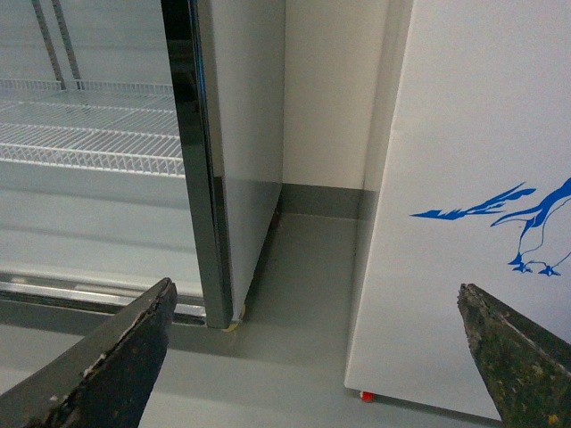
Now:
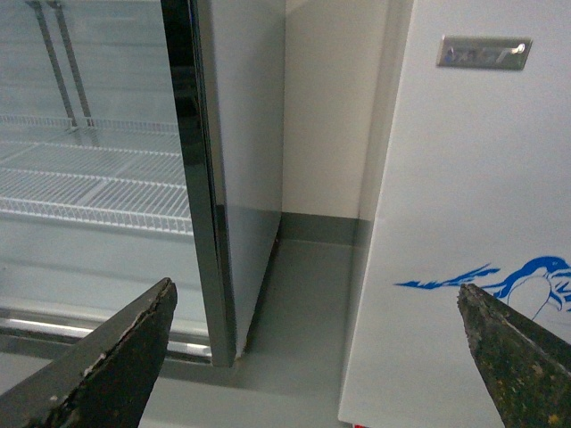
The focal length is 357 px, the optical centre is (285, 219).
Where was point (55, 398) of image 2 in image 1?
on the gripper
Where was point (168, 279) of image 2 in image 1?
on the gripper
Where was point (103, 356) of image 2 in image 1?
on the gripper
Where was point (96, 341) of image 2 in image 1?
on the gripper
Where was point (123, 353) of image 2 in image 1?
on the gripper
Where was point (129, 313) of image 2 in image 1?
on the gripper
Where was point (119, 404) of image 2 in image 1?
on the gripper
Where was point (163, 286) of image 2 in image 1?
on the gripper
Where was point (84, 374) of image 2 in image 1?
on the gripper
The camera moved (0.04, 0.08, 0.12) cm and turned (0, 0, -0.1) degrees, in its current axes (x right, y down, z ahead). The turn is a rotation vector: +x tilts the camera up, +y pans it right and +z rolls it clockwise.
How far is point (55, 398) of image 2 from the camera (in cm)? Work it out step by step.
Match in image 1: it moves with the camera, so can't triangulate
Depth: about 5.9 cm
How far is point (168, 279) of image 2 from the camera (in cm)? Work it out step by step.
Match in image 1: it moves with the camera, so can't triangulate
Depth: about 9.7 cm
